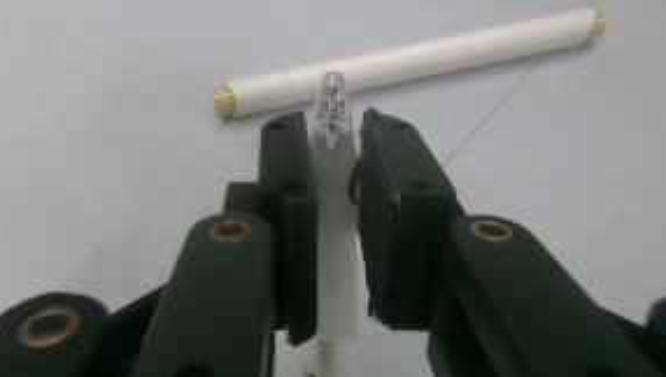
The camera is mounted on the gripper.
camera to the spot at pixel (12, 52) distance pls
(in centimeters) 20.0 cm
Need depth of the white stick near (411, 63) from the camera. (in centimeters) 18.8 cm
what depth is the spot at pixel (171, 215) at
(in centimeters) 17.4 cm
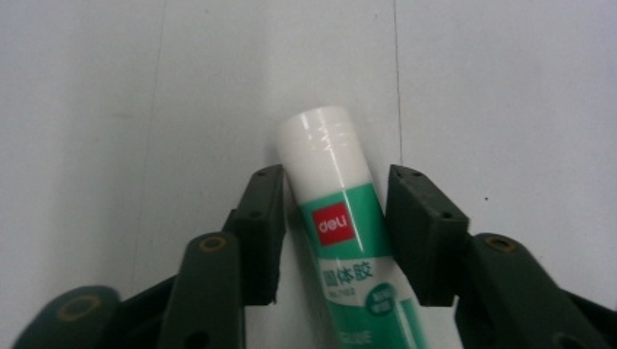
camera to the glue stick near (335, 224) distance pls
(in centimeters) 8.9 cm
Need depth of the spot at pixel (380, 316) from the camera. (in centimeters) 8.7 cm
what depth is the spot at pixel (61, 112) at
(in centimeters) 10.9 cm
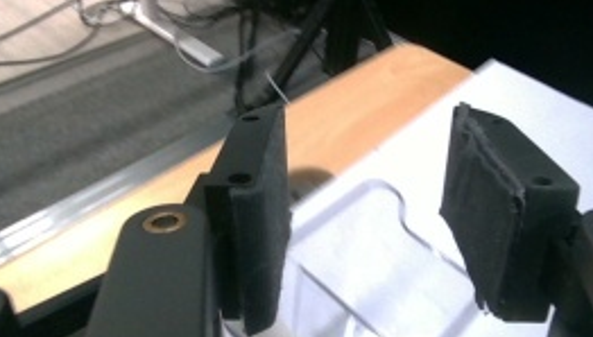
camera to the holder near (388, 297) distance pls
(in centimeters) 19.7 cm
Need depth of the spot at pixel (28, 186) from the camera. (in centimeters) 119.9 cm
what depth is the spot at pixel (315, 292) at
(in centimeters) 19.9 cm
